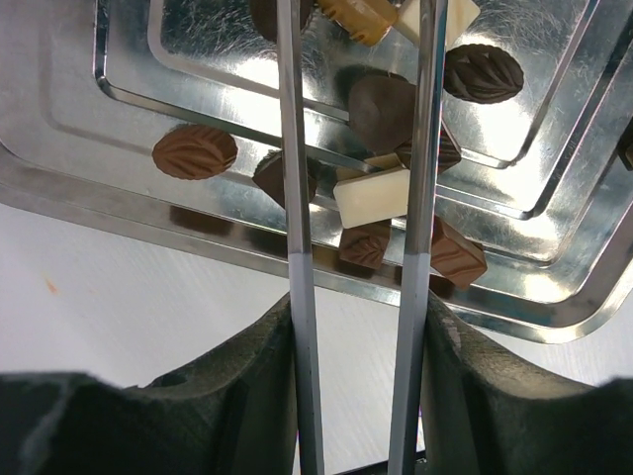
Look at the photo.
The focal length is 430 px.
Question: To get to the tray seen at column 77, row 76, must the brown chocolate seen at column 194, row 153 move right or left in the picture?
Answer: left

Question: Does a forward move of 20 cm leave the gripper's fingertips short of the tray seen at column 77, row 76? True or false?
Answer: false

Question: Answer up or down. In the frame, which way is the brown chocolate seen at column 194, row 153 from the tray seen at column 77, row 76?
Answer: down

